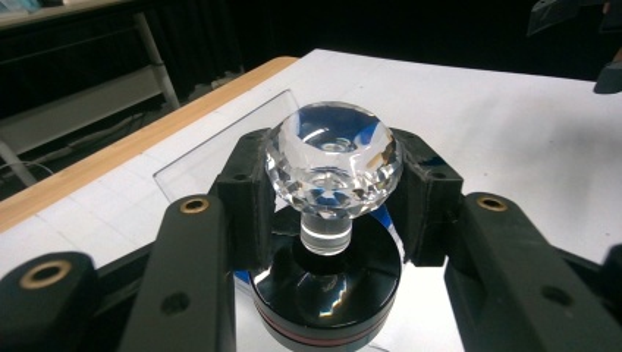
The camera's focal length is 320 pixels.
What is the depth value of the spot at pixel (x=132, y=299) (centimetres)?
Close to 6.5 cm.
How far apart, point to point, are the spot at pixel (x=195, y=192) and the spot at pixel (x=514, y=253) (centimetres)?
Approximately 19.6 cm.
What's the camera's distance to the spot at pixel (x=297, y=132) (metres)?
About 0.079 m.
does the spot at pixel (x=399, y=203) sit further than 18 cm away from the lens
No.
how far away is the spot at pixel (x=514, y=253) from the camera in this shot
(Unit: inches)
Maybe 2.4 in.
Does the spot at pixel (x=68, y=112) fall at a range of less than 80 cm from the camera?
No.
